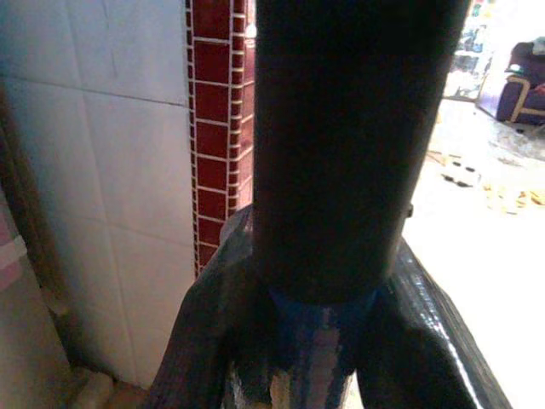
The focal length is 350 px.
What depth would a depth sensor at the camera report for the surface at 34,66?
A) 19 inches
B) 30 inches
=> A
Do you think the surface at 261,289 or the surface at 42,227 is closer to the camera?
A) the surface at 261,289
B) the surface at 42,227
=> A
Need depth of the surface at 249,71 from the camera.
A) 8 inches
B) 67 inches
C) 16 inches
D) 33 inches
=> C
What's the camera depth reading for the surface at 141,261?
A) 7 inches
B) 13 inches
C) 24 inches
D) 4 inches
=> C
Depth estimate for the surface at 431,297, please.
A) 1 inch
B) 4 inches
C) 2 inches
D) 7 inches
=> C
